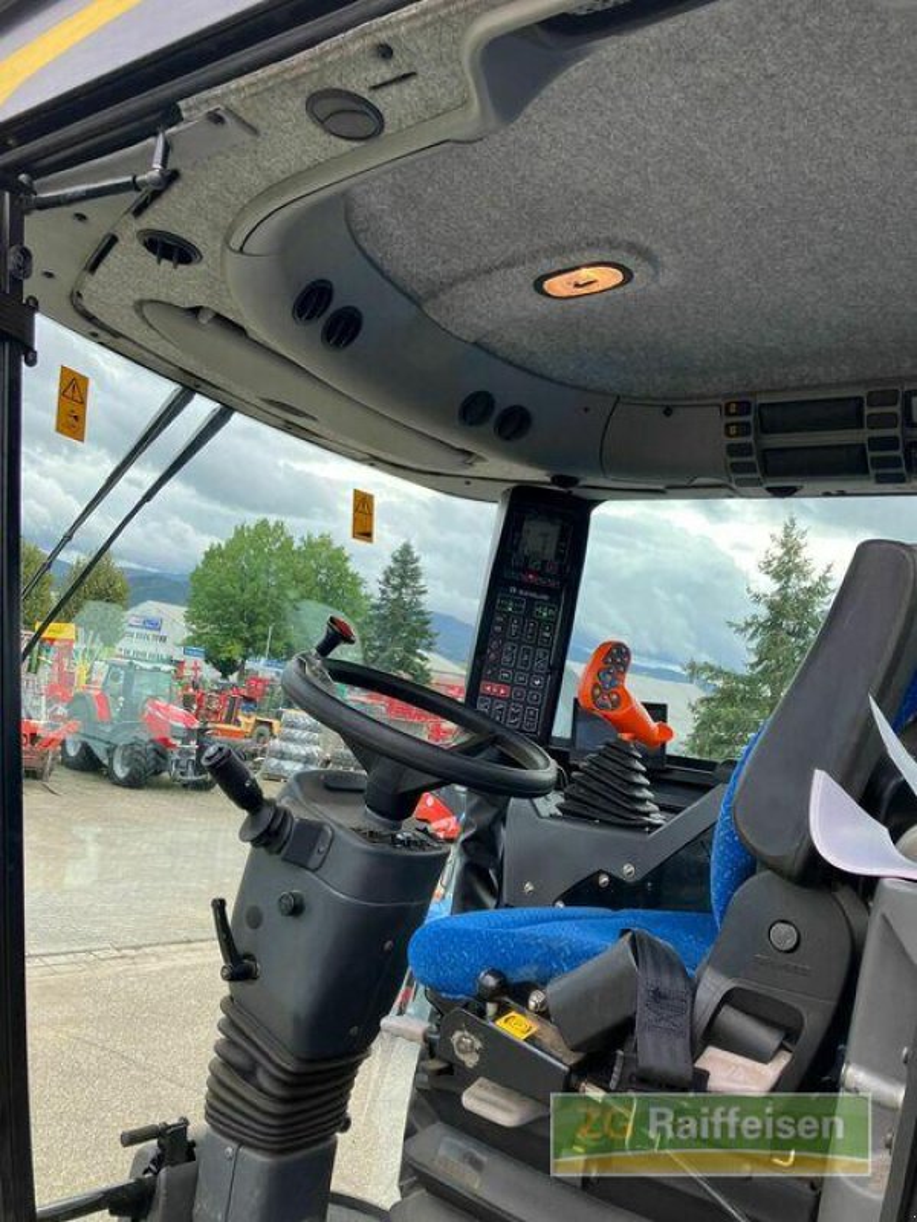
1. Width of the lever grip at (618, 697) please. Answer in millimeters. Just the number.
73
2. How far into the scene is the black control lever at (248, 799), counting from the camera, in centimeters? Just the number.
194.4
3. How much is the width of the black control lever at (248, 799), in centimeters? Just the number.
3.4
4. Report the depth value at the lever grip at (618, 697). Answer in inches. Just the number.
102.6
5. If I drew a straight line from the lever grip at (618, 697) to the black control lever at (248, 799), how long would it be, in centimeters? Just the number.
84.1
